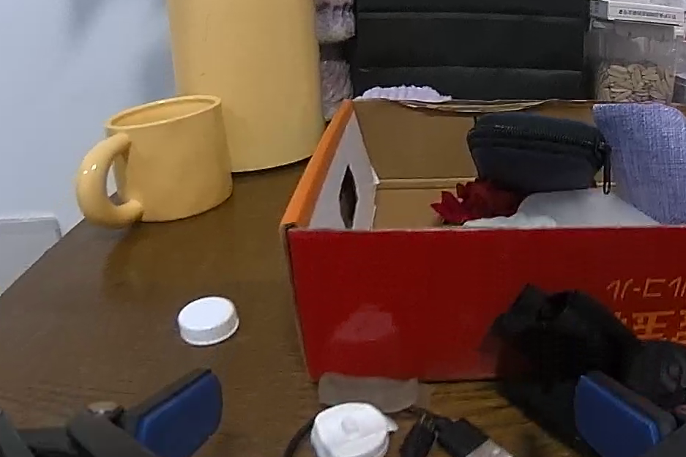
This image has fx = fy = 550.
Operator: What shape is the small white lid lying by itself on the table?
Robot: Round and flat, like a short disc
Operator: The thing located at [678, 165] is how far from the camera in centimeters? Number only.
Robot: 23.8
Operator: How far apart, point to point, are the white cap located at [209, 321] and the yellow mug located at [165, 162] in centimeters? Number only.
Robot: 16.8
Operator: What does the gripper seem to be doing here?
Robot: It seems to be hovering over a cluttered table, perhaps about to pick up one of the small items in front of it.
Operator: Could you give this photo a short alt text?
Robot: A gripper with blue-padded fingers reaches over a wooden table holding a yellow mug, a white cap and an open red box of odds and ends.
